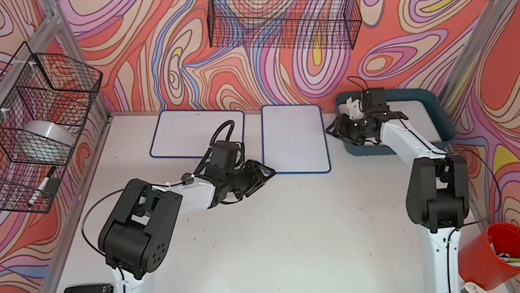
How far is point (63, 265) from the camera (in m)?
0.892
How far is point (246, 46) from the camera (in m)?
1.078
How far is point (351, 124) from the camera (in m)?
0.970
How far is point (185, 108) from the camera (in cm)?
124.7
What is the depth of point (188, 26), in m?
1.019
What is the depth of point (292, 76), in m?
1.162
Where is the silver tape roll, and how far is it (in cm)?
(39, 142), 70.9 cm
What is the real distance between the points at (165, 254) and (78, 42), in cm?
77.3
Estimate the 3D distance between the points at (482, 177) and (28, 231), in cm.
124.1
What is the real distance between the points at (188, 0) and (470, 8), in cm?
78.6
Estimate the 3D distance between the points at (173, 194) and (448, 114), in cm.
103.7
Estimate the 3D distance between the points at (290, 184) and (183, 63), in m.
0.513
